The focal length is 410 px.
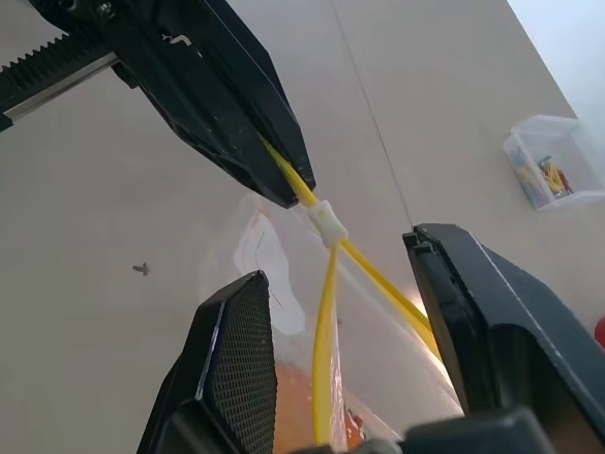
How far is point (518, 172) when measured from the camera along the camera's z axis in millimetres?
511

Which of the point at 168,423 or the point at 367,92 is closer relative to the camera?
the point at 168,423

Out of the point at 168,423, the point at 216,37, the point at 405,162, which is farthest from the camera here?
the point at 405,162

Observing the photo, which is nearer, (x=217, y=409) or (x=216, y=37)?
(x=217, y=409)

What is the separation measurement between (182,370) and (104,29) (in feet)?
0.35

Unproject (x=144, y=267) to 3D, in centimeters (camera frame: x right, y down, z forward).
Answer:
(-8.5, 2.2, 21.7)

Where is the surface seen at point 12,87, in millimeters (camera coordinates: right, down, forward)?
(-91, -44, 127)

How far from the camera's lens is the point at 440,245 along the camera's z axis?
7.5cm

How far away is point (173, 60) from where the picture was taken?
117mm

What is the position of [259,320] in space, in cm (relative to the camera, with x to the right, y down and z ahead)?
(-1.0, 2.2, 9.5)

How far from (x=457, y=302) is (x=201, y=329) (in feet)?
0.15

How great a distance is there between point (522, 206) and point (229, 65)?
0.48 metres

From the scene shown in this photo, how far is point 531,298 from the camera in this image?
62 millimetres

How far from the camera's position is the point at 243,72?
118 millimetres

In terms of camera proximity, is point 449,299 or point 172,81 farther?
point 172,81

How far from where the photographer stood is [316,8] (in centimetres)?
43.2

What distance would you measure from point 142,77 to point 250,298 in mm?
74

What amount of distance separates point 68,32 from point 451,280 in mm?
136

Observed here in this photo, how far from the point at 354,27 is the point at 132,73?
0.40 m

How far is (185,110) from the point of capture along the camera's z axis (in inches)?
4.63

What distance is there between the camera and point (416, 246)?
8.0cm

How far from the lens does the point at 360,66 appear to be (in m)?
0.44

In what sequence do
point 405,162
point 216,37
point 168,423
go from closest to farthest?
point 168,423
point 216,37
point 405,162
